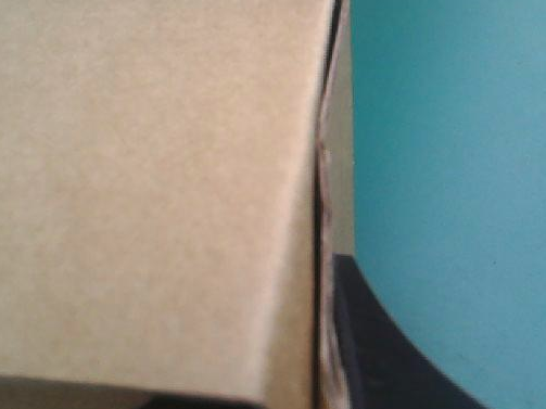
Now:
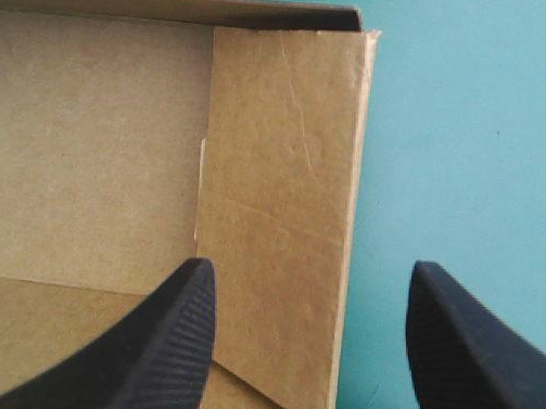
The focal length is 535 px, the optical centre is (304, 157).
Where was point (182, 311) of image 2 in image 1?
on the gripper
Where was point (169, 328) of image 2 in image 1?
on the gripper
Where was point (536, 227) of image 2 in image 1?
out of view
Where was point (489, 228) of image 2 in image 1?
out of view
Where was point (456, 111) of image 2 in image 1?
out of view
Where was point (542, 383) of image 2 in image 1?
on the gripper
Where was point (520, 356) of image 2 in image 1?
on the gripper
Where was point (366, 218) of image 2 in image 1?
[505, 311]
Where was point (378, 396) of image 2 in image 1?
out of view
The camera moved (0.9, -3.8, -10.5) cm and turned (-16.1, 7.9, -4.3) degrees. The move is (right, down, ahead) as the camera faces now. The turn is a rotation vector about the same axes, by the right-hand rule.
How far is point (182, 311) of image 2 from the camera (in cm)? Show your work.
In image 1: it moves with the camera, so can't triangulate
Depth by eye ~ 9.5 cm
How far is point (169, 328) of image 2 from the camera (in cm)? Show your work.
In image 1: it moves with the camera, so can't triangulate
Depth by eye ~ 8.8 cm
